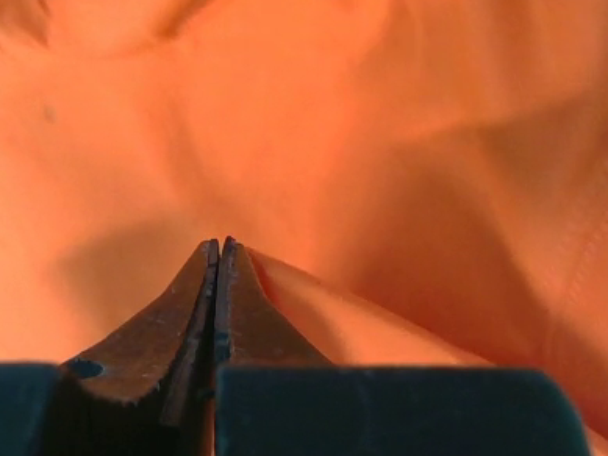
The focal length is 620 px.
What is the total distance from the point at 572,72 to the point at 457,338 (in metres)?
0.09

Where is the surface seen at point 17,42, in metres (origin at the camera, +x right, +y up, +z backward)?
(-0.113, 0.073, -0.227)

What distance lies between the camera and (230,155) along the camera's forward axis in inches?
8.36

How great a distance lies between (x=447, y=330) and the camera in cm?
19.8

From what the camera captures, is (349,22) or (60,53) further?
(60,53)

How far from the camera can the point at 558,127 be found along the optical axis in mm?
150

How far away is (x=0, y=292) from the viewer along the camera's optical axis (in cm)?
34.1

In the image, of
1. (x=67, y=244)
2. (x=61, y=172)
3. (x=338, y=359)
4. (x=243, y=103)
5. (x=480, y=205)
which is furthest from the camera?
(x=67, y=244)

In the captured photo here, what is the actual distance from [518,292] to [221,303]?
0.10 m

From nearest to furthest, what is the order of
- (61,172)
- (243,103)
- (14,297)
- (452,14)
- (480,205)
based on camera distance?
1. (452,14)
2. (480,205)
3. (243,103)
4. (61,172)
5. (14,297)

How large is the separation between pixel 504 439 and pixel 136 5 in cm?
19.9

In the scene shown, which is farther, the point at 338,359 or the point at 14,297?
the point at 14,297

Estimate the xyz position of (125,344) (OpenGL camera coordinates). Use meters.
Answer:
(-0.025, -0.016, -0.084)

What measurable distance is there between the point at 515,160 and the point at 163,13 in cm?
11.5

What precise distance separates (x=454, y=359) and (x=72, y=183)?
0.17 m

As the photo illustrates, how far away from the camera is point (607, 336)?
6.53 inches

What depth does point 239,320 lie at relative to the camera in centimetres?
9.5

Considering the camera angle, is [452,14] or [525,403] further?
[452,14]

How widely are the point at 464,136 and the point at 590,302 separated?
0.05 metres

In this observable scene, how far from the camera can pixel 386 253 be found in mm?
198

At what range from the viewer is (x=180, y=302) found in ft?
0.34

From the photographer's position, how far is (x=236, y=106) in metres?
0.20

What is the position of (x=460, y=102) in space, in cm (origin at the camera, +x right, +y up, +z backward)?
(4.1, 3.3, -16.4)
